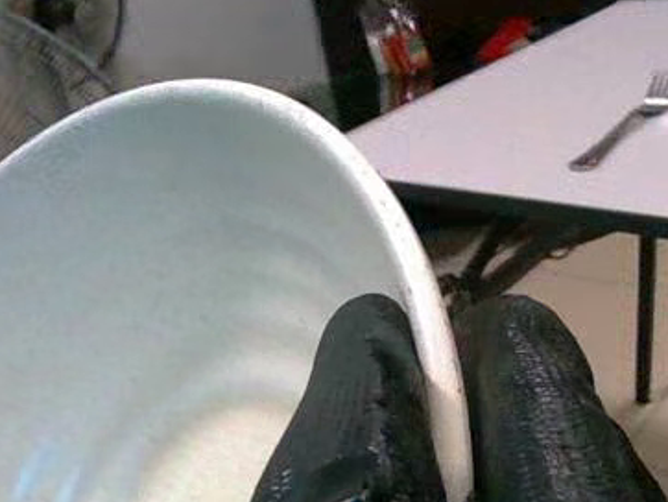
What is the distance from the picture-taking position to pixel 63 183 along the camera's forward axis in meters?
0.154

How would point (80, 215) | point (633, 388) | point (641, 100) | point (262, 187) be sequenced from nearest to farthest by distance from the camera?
1. point (262, 187)
2. point (80, 215)
3. point (641, 100)
4. point (633, 388)

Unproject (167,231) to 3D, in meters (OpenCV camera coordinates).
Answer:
(-0.033, -0.004, 0.150)

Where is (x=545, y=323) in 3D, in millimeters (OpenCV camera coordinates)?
(23, 8, 80)

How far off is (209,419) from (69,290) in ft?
0.138

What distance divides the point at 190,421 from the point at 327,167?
0.242ft

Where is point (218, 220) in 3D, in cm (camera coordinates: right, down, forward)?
(-2.1, -0.6, 14.1)

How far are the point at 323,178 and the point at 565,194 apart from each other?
0.375 m

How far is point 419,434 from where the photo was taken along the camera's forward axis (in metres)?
0.065

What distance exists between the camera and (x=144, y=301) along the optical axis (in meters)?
0.158

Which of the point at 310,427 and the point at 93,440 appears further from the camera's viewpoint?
the point at 93,440

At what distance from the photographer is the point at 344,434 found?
0.064 meters

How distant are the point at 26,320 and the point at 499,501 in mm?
131

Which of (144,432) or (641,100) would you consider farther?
(641,100)

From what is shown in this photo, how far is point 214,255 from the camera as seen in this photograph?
0.477ft

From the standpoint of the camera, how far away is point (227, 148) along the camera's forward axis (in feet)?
0.421

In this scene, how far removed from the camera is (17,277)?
0.164 metres

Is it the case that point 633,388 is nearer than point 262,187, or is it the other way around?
point 262,187

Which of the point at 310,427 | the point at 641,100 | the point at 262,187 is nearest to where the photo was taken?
the point at 310,427

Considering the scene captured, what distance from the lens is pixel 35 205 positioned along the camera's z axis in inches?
6.22

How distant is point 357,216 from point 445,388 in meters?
0.032

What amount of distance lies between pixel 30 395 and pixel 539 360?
12.9cm

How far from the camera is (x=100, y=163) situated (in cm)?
14.8
